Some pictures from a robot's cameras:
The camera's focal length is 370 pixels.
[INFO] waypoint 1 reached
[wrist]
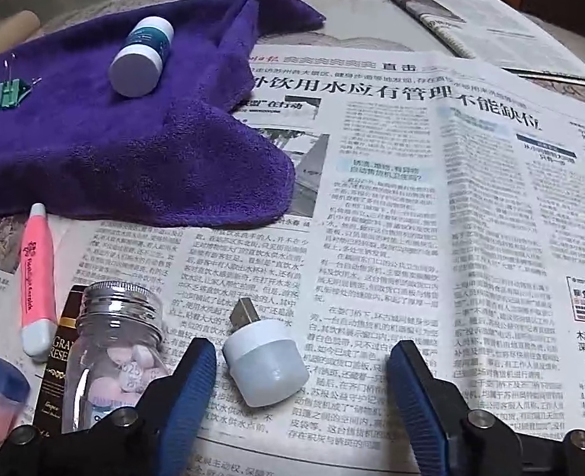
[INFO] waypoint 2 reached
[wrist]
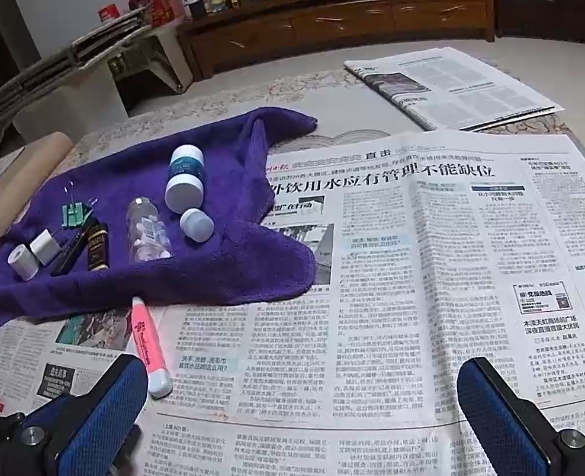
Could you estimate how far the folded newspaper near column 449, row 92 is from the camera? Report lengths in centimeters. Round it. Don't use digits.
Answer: forty centimetres
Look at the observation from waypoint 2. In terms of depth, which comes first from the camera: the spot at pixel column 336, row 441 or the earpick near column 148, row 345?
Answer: the spot at pixel column 336, row 441
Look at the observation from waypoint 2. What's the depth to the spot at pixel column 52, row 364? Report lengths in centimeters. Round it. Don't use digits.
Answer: twenty-five centimetres
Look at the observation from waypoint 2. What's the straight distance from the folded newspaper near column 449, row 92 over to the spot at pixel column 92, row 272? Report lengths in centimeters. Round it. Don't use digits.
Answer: forty-three centimetres
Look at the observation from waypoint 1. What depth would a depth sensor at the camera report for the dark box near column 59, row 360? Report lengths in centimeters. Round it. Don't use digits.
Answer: eleven centimetres
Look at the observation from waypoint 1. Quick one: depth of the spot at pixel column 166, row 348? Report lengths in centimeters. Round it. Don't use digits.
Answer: thirteen centimetres
